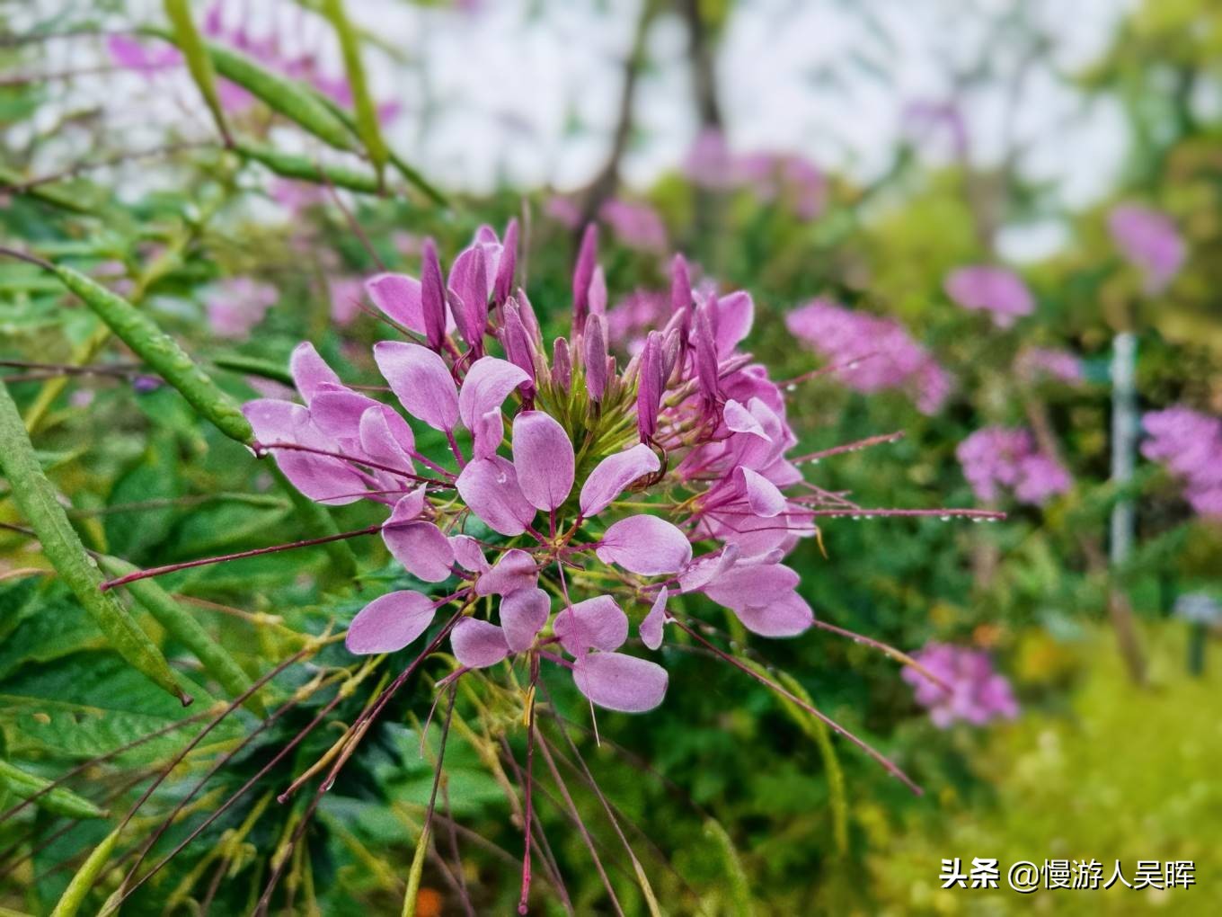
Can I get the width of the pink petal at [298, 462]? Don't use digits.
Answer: One centimetre.
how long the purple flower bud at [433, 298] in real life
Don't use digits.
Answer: Two centimetres.
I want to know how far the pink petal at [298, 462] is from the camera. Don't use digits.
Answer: Twenty-five centimetres.
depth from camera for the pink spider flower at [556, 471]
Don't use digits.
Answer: Twenty-four centimetres.
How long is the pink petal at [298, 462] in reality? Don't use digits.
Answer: Three centimetres.
